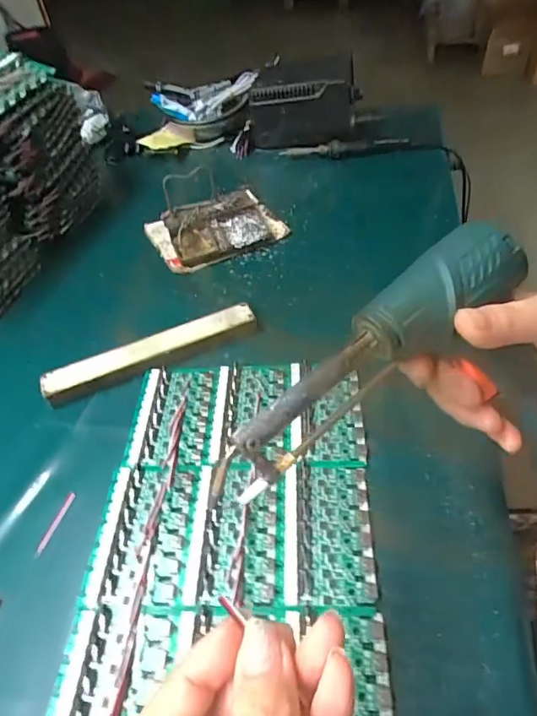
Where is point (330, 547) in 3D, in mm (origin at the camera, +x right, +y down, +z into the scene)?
(41, 125, 321)

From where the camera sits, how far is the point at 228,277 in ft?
1.751

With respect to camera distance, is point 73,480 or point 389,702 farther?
point 73,480

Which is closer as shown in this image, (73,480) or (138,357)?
(73,480)

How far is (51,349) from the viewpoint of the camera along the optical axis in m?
0.506

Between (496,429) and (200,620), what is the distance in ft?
0.672

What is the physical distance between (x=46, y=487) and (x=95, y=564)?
87 mm

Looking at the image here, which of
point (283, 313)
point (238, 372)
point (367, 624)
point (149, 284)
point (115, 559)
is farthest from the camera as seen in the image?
point (149, 284)

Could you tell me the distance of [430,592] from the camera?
0.985 feet

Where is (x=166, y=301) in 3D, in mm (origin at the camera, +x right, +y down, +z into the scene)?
(-110, -62, 526)

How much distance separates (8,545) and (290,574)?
0.203 metres

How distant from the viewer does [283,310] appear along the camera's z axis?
499 millimetres

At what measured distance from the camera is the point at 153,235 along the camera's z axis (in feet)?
1.982

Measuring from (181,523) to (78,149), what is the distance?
0.506 m

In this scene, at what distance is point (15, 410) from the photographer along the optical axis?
43.3 cm

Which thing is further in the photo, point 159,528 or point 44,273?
point 44,273

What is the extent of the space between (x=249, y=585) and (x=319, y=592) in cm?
4.4

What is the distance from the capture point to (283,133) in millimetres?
712

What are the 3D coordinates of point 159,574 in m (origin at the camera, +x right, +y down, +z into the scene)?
(-0.072, 0.142, 0.319)

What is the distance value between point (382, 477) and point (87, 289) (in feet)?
1.299

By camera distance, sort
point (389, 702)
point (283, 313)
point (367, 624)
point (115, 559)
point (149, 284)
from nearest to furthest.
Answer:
point (389, 702) < point (367, 624) < point (115, 559) < point (283, 313) < point (149, 284)

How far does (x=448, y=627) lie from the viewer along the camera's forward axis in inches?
11.30

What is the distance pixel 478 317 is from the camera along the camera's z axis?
22.3cm
